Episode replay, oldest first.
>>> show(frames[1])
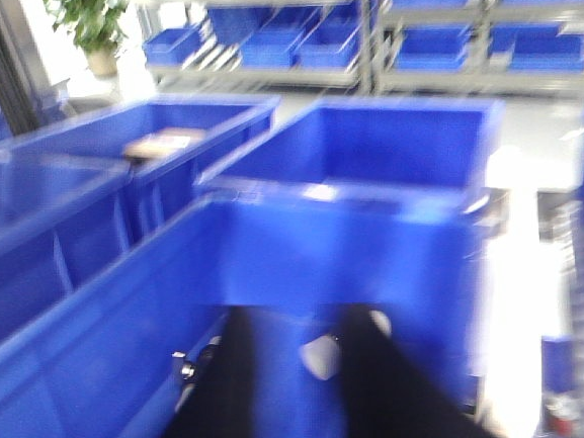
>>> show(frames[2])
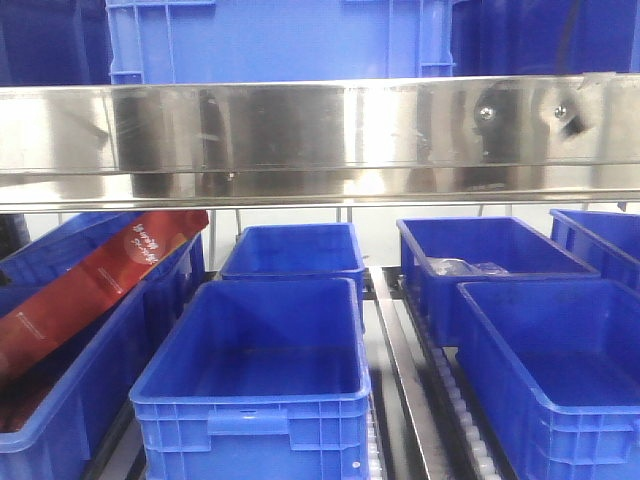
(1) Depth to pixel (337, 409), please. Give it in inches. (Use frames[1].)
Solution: The camera is 18.9 inches from pixel (337, 409).
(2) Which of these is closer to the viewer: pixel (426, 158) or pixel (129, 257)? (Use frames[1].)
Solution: Pixel (129, 257), it seems.
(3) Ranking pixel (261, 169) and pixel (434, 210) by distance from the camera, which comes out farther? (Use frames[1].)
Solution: I think pixel (261, 169).
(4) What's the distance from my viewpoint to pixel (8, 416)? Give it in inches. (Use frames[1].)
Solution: Depth: 14.3 inches.
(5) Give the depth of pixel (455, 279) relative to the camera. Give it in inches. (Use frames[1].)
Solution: Roughly 20.2 inches.
